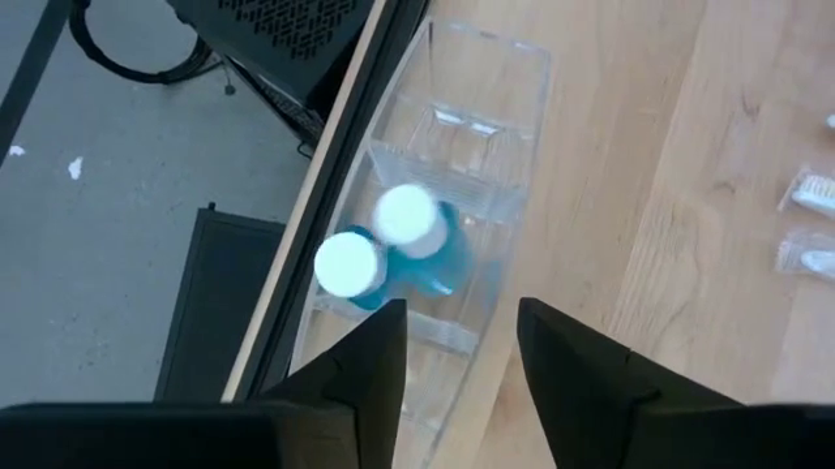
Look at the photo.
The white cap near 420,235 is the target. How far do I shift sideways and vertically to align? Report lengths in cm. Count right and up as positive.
(-1.0, 0.7)
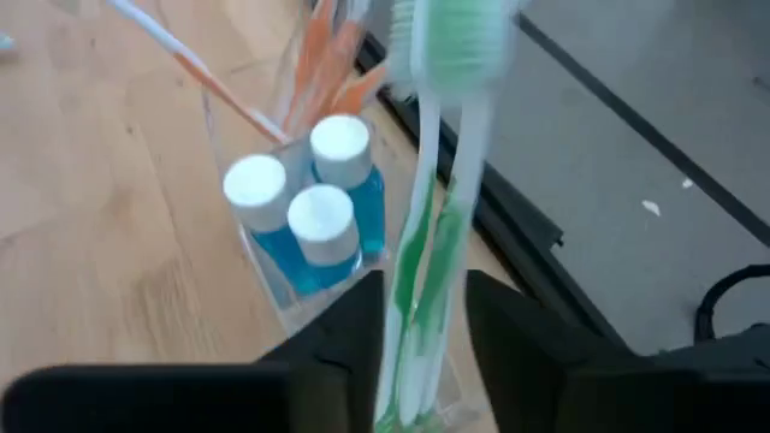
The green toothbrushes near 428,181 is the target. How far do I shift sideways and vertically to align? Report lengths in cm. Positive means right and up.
(0.2, 2.5)
